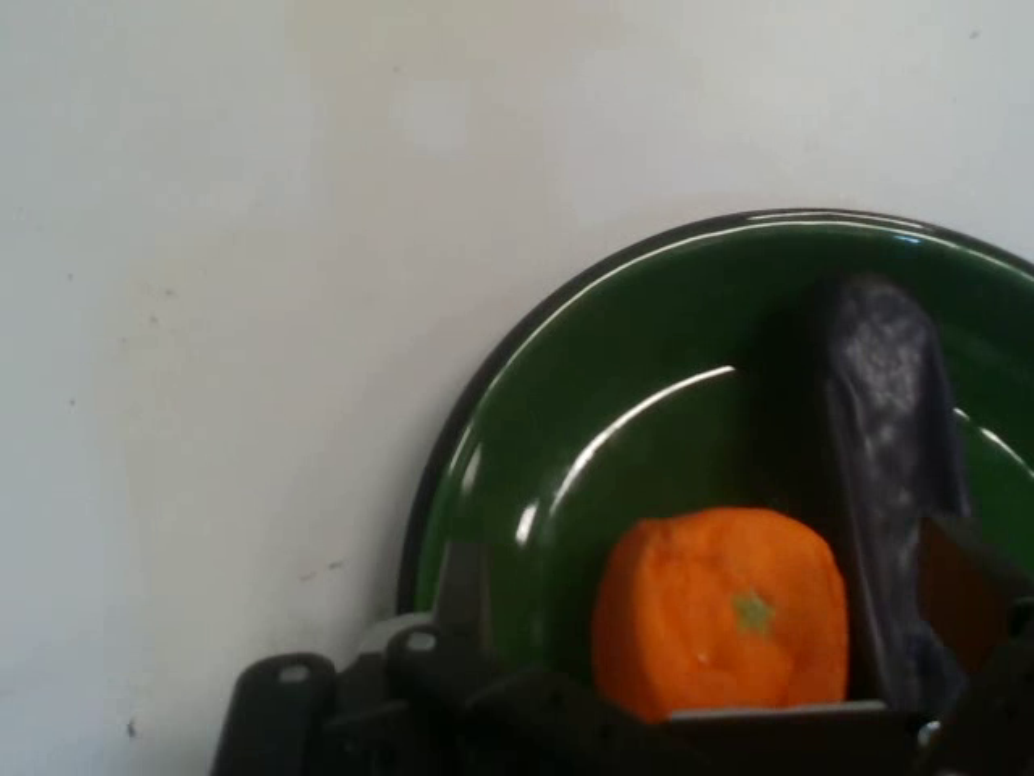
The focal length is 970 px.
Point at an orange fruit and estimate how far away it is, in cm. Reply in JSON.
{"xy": [722, 611], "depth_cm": 19.8}
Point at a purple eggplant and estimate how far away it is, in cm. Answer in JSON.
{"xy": [886, 438], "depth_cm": 22.4}
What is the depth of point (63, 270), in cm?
25.7
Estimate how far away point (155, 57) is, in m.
0.283
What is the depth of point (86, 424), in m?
0.244
